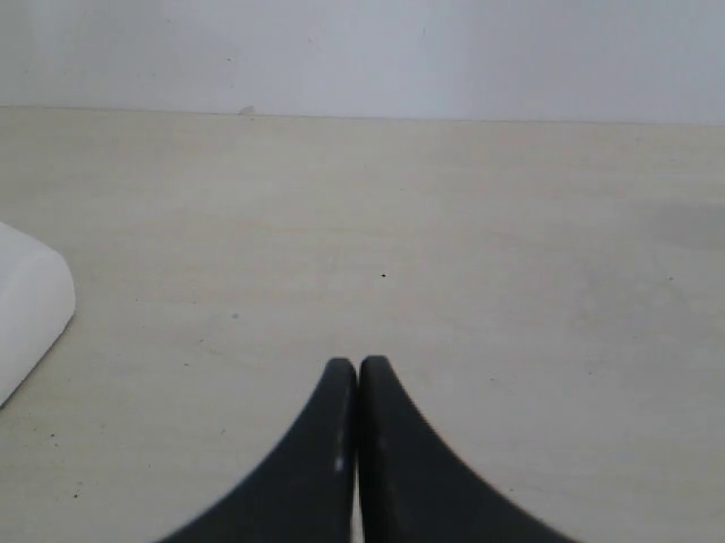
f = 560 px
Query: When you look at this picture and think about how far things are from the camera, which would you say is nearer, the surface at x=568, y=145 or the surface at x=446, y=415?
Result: The surface at x=446, y=415 is in front.
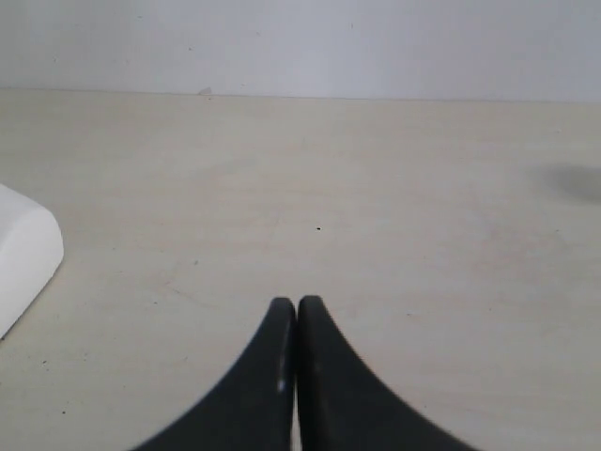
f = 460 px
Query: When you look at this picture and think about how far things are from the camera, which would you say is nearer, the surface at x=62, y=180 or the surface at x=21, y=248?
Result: The surface at x=21, y=248 is in front.
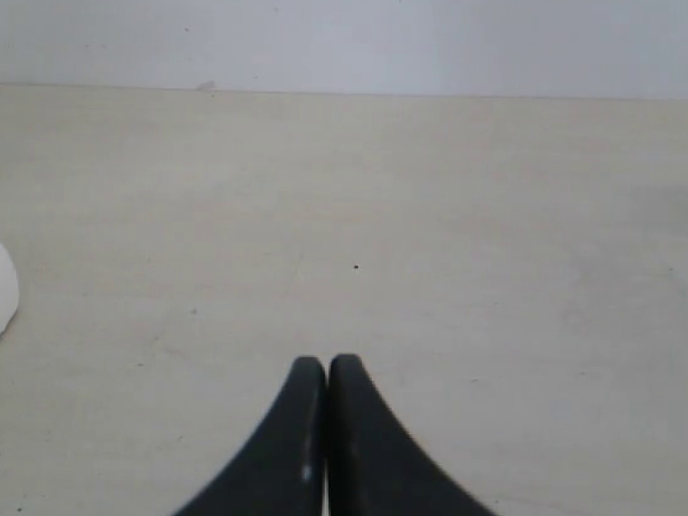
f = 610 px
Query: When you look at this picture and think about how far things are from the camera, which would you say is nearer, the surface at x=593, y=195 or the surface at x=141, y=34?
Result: The surface at x=593, y=195 is in front.
